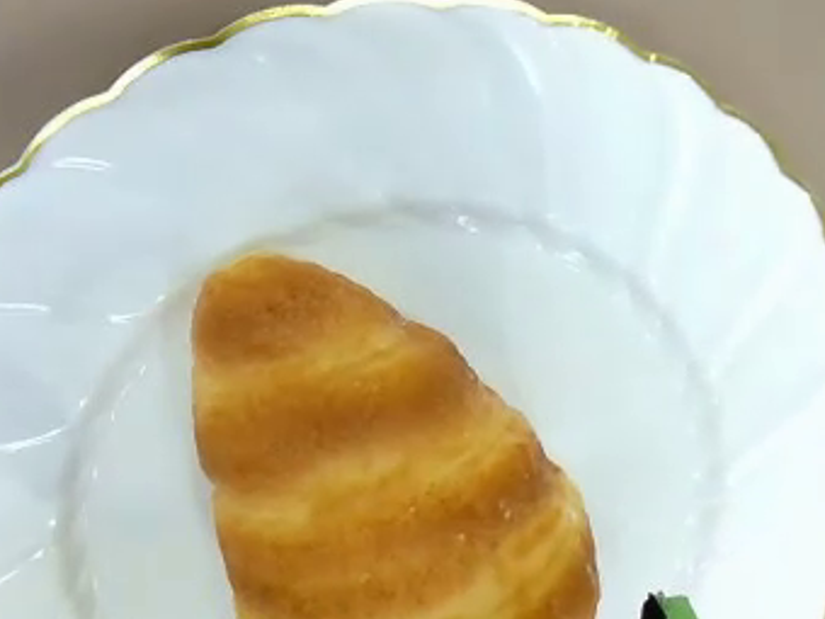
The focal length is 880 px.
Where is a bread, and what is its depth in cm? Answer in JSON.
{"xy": [406, 542], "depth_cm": 14.3}
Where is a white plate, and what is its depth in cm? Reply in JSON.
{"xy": [484, 156], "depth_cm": 15.4}
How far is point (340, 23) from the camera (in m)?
0.141
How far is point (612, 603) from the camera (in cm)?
19.6
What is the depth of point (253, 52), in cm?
14.1
